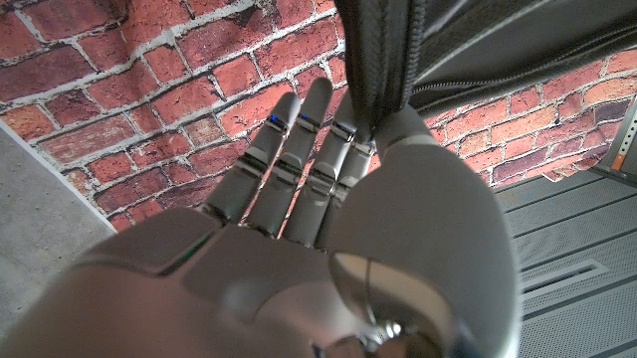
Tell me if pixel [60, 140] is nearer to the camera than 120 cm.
Yep

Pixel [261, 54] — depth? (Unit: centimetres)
47.5 cm

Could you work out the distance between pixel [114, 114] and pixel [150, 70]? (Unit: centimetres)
16.4 cm

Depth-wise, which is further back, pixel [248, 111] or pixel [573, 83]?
Pixel [573, 83]

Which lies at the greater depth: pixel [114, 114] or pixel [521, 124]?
Pixel [521, 124]

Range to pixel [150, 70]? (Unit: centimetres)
46.9 cm

